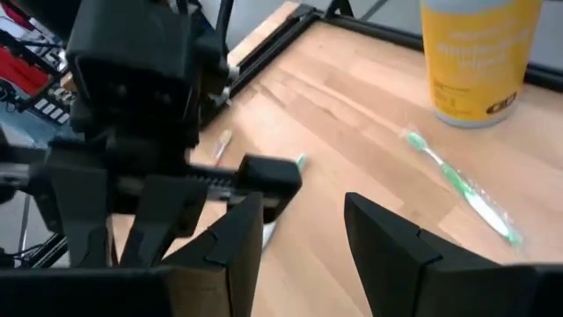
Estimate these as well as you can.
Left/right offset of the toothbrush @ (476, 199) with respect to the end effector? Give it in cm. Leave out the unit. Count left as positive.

-22.9

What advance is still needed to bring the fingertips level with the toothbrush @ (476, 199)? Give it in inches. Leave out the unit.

8.3

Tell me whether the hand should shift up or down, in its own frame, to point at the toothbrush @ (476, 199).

down

